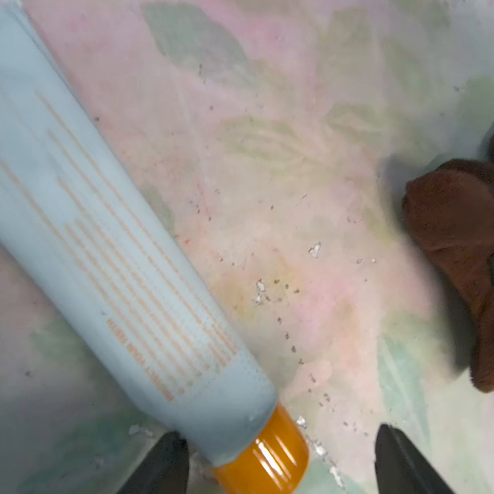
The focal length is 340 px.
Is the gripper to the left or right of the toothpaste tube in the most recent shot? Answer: right
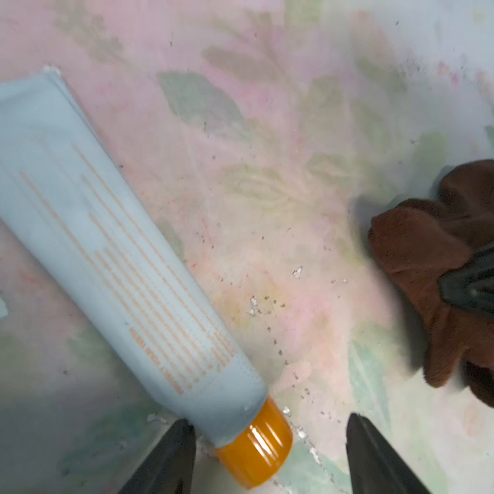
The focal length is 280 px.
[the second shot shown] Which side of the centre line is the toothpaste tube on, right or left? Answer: left
